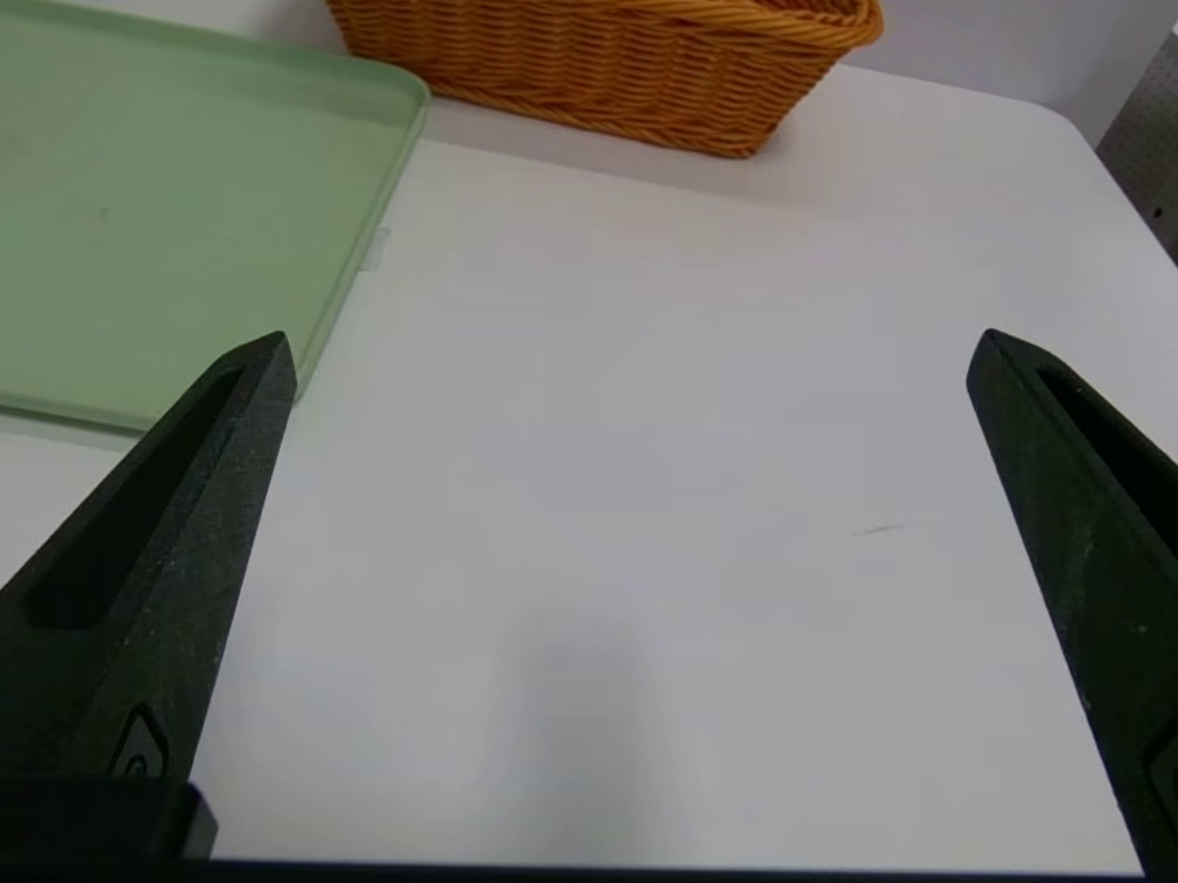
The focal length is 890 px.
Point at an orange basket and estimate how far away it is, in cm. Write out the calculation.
Location: (633, 19)
Edge pixels: (341, 29), (881, 29)
Span in pixels = 881 - 341 = 540 px
Actual span ≈ 25.9 cm
Distance from the camera = focal length × actual span / span in pixels = 890 × 25.9 / 540 = 42.7 cm
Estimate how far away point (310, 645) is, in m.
0.24
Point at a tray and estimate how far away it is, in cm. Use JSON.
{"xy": [21, 196], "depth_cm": 35.0}
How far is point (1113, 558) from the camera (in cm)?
8.6
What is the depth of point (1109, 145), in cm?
95.6
